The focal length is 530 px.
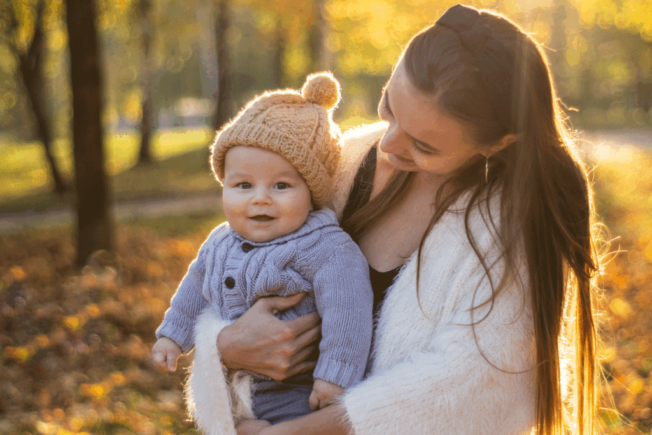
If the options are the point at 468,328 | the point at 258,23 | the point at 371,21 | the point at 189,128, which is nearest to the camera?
the point at 468,328

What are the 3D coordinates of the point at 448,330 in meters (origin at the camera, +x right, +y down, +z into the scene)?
(0.39, 0.36, 1.67)

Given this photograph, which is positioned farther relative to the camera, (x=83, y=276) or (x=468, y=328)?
(x=83, y=276)

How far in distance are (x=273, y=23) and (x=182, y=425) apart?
15.5 meters

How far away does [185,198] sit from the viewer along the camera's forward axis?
14523 millimetres

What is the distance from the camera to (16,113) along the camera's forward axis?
46938 mm

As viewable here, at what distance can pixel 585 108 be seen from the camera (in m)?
30.6

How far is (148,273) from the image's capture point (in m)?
7.60

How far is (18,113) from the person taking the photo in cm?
4662

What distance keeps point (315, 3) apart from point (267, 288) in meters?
11.7

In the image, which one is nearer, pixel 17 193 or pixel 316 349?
pixel 316 349

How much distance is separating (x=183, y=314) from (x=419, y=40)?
1.51 m

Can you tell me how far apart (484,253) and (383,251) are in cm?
52

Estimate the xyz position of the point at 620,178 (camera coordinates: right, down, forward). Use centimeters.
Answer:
(764, -101, 1377)

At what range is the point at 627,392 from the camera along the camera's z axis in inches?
183

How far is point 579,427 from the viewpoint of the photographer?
205 centimetres

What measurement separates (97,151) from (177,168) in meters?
13.1

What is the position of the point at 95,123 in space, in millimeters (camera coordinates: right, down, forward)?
(-3095, -1255, 7113)

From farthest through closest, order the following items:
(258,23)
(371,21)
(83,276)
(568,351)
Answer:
(258,23), (371,21), (83,276), (568,351)

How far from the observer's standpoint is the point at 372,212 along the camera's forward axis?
2209 mm

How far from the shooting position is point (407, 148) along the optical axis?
1801mm

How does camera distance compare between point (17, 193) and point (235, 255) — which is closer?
point (235, 255)

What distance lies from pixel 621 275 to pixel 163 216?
9.03 metres
